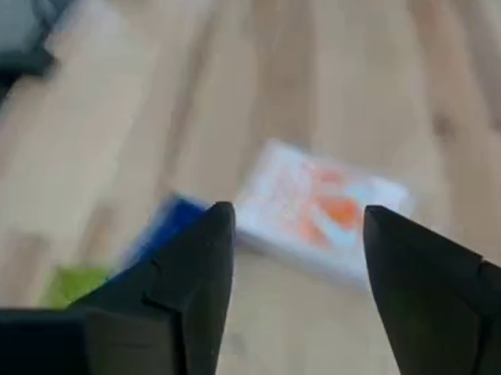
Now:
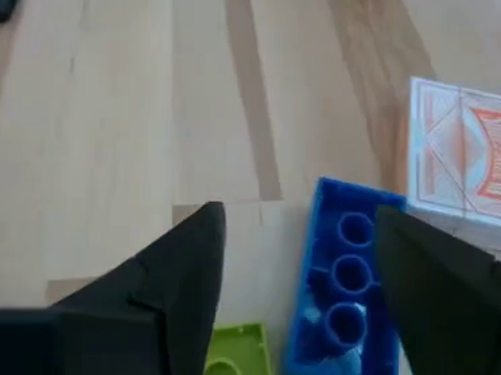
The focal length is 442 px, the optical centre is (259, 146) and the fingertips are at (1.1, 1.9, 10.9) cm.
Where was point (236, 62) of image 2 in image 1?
[173, 117]
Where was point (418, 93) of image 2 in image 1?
[270, 150]
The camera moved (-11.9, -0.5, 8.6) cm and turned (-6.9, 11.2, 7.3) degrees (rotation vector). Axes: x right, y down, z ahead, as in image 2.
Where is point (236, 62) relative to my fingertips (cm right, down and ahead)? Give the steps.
Same point in image 1: (173, 117)
Lens distortion: small
With the camera's turn undone = (173, 117) rotated by (6.9, -11.2, -7.3) degrees = (70, 77)
Disparity in x = 70 - 236 = -166 px
Pixels from centre = 70 - 259 = -189 px
Depth = (focal length * move right - pixels from centre * move ahead) / disparity = (442 * (-11.9) - (-189) * 8.6) / (-166) = (-5259.8 - (-1625.4)) / (-166) = -3634.4 / (-166) = 21.9 cm
Right of the camera = (x - centre x) * depth / focal length = (236 - 259) * 21.9 / 442 = -1.1 cm
Down from the camera = (y - centre y) * depth / focal length = (62 - 146) * 21.9 / 442 = -4.2 cm
From the fingertips = (right, down, depth) - fingertips = (-1.1, -4.2, 21.9) - (1.1, 1.9, 10.9) = (-2.2, -6.1, 11.0) cm
Between the fingers? no
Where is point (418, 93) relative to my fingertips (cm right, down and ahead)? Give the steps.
Same point in image 1: (270, 150)
Lens distortion: small
With the camera's turn undone = (270, 150) rotated by (6.9, -11.2, -7.3) degrees = (180, 100)
Disparity in x = 180 - 418 = -238 px
Pixels from centre = 180 - 259 = -79 px
Depth = (focal length * move right - pixels from centre * move ahead) / disparity = (442 * (-11.9) - (-79) * 8.6) / (-238) = (-5259.8 - (-679.4)) / (-238) = -4580.4 / (-238) = 19.2 cm
Right of the camera = (x - centre x) * depth / focal length = (418 - 259) * 19.2 / 442 = 6.9 cm
Down from the camera = (y - centre y) * depth / focal length = (93 - 146) * 19.2 / 442 = -2.3 cm
From the fingertips = (right, down, depth) - fingertips = (6.9, -2.3, 19.2) - (1.1, 1.9, 10.9) = (5.8, -4.2, 8.3) cm
Between the fingers? no
